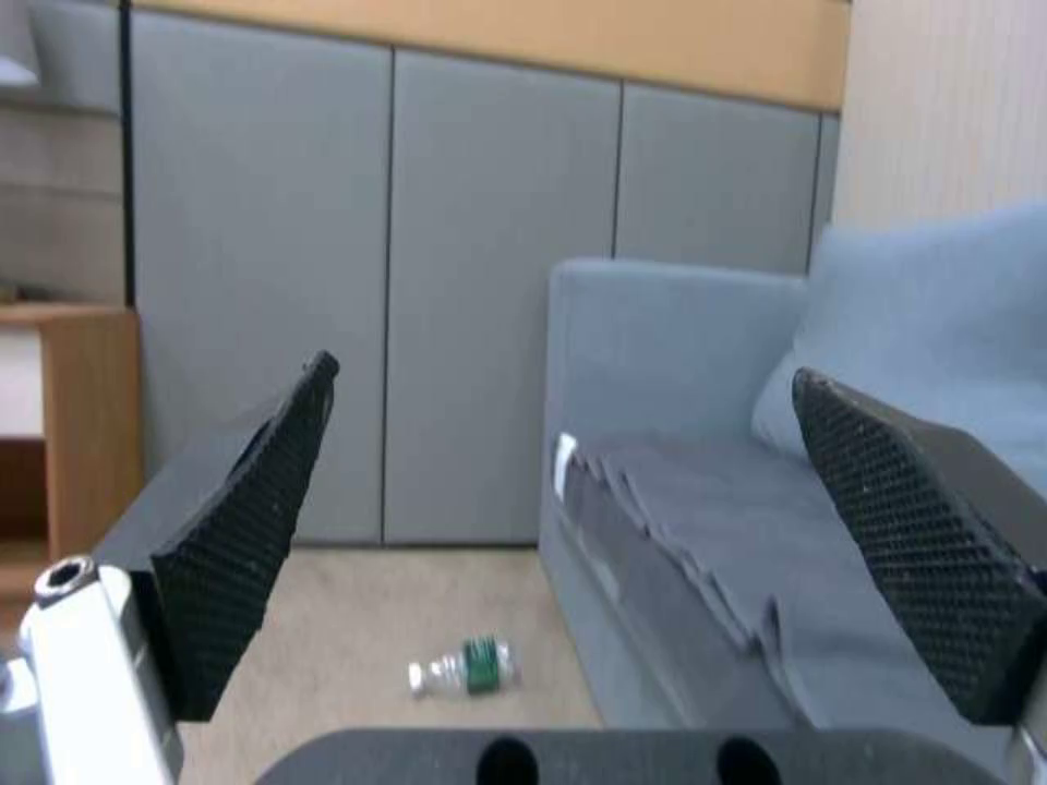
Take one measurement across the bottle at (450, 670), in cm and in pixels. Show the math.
Physical size ≈ 17.7 cm
Opposite edges: (409, 679), (513, 658)
Size in pixels = √((513 − 409)² + (679 − 658)²) = 106 px
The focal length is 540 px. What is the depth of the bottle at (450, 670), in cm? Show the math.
Distance from the camera = focal length × physical size / size in pixels = 540 × 17.7 / 106 = 90.2 cm
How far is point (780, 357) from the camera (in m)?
1.264
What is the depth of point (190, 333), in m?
1.221
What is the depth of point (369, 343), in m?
1.291
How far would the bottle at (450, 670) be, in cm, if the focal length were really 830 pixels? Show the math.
Distance from the camera = focal length × physical size / size in pixels = 830 × 17.7 / 106 = 138.6 cm
